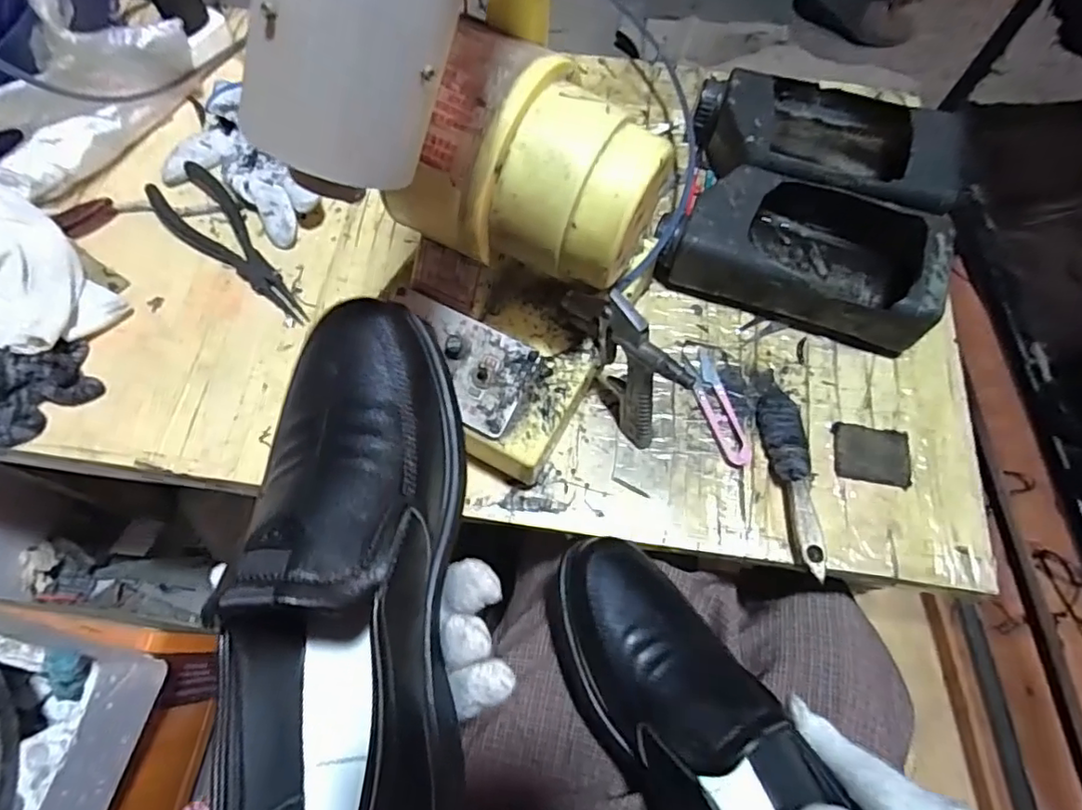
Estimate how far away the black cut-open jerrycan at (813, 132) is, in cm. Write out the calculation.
Opposite edges: (694, 117), (963, 161)
Actual size parallel to the image plane ≈ 24.9 cm
Size in pixels = √((963 - 694)² + (161 - 117)²) = 273 px
Focal length ≈ 600 px
Distance = focal length · actual size / size in pixels = 600 · 24.9 / 273 = 54.7 cm
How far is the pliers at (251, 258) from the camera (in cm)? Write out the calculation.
Opposite edges: (145, 185), (307, 320)
Actual size parallel to the image plane ≈ 18.1 cm
Size in pixels = √((307 - 145)² + (320 - 185)²) = 211 px
Distance = focal length · actual size / size in pixels = 600 · 18.1 / 211 = 51.5 cm
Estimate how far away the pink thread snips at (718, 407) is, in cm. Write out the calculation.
Opposite edges: (698, 348), (745, 466)
Actual size parallel to the image plane ≈ 10.1 cm
Size in pixels = √((745 - 698)² + (466 - 348)²) = 127 px
Distance = focal length · actual size / size in pixels = 600 · 10.1 / 127 = 47.7 cm
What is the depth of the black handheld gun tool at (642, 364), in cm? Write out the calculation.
Opposite edges: (570, 291), (646, 448)
Actual size parallel to the image plane ≈ 12.7 cm
Size in pixels = √((646 - 570)² + (448 - 291)²) = 174 px
Distance = focal length · actual size / size in pixels = 600 · 12.7 / 174 = 43.8 cm
